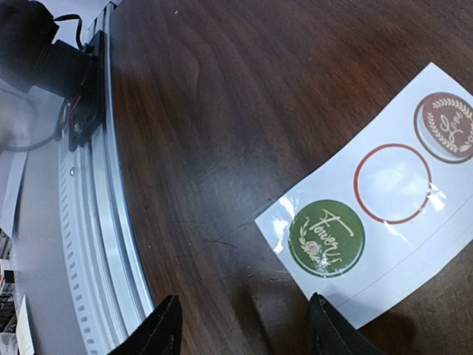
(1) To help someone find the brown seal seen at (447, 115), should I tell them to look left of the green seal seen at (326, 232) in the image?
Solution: no
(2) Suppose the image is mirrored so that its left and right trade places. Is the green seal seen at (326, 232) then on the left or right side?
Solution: left
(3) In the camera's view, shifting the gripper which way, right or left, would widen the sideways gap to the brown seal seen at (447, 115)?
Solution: left
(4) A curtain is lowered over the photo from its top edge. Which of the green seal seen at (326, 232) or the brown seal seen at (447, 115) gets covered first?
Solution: the brown seal
